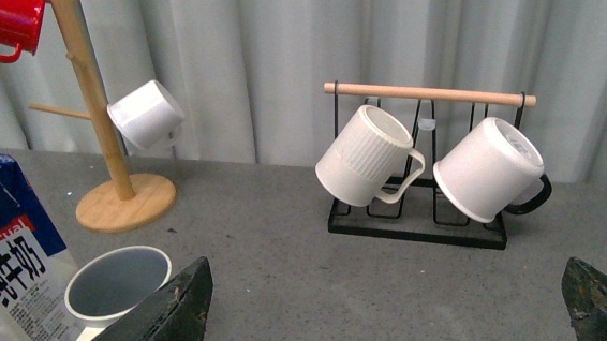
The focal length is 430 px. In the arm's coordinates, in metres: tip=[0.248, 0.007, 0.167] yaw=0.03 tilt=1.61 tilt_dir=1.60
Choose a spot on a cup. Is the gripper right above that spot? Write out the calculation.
Cup: at (116, 285)
Spot straight below the gripper: below the picture
Error right in the picture ~ -0.222 m
Error up in the picture ~ 0.213 m
Picture right, in the arm's axes = (cos(yaw), sin(yaw)) = (cos(0.03), sin(0.03)) = (1.000, 0.030)
Picture up, in the arm's axes = (-sin(yaw), cos(yaw)) = (-0.030, 1.000)
Move = error right * picture right + error up * picture up = -0.222 * (1.000, 0.030) + 0.213 * (-0.030, 1.000) = (-0.228, 0.206) m
Target = tip + move = (0.248, 0.007) + (-0.228, 0.206) = (0.020, 0.213) m
Distance to move = sqrt((-0.228)**2 + 0.206**2) = 0.307 m
Lined up (within 0.02 m)? 0.307 >= 0.02, so no
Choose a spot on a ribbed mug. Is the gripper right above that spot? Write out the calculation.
Ribbed mug: at (367, 160)
Spot straight below the gripper: below the picture
Error right in the picture ~ 0.011 m
Error up in the picture ~ 0.348 m
Picture right, in the arm's axes = (cos(yaw), sin(yaw)) = (cos(0.03), sin(0.03)) = (1.000, 0.030)
Picture up, in the arm's axes = (-sin(yaw), cos(yaw)) = (-0.030, 1.000)
Move = error right * picture right + error up * picture up = 0.011 * (1.000, 0.030) + 0.348 * (-0.030, 1.000) = (0.001, 0.348) m
Target = tip + move = (0.248, 0.007) + (0.001, 0.348) = (0.249, 0.355) m
Distance to move = sqrt(0.001**2 + 0.348**2) = 0.348 m
Lined up (within 0.02 m)? 0.348 >= 0.02, so no
